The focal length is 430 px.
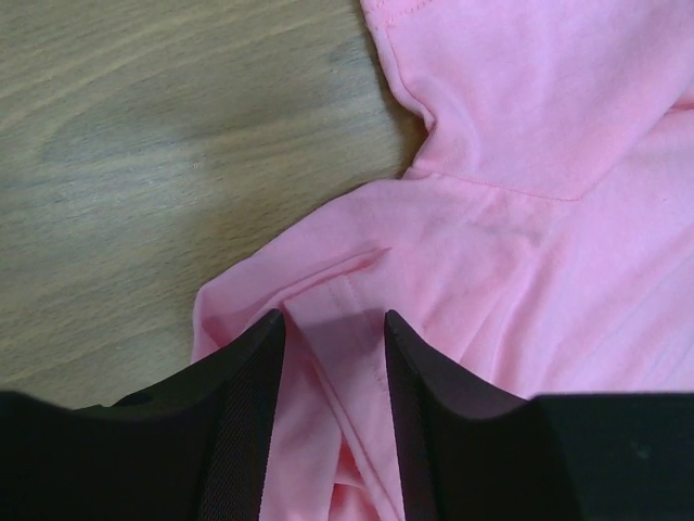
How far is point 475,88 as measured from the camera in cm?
15.0

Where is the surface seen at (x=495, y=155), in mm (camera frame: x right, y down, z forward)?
(53, -40, 153)

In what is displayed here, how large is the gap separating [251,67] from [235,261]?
64 mm

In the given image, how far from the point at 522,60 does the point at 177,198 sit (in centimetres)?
13.0

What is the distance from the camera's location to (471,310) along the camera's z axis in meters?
0.169

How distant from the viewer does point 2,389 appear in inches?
5.61

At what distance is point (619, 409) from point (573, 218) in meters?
0.163

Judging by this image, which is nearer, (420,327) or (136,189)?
(136,189)

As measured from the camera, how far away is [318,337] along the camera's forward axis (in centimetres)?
15.2

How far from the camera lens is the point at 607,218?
7.05 inches

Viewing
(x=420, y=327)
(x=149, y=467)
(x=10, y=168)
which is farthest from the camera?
(x=420, y=327)

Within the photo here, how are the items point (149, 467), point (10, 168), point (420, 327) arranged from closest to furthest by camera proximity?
point (149, 467), point (10, 168), point (420, 327)

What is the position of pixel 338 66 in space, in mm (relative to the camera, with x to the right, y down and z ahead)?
(-4, -67, 142)

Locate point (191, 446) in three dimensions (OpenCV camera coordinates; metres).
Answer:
(-0.023, 0.026, 0.061)

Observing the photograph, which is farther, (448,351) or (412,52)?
(448,351)

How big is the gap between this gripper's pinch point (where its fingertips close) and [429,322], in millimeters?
44

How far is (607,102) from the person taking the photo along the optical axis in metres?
0.150

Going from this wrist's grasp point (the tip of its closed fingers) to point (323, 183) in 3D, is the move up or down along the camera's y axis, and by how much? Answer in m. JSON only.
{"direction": "up", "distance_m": 0.048}

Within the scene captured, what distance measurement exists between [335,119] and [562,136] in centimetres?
8.2

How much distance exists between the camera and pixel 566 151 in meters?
0.152

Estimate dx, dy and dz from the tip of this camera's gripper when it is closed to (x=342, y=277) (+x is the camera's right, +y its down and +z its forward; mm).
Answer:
(4, -15, 5)

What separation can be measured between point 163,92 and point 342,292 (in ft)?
0.287

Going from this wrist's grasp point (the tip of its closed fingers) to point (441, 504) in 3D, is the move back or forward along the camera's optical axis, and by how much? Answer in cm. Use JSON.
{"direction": "back", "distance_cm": 8.6}

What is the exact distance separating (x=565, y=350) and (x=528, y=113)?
0.346 feet

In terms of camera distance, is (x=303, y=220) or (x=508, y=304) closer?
(x=303, y=220)

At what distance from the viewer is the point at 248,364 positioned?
0.096m

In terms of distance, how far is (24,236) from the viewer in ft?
0.436
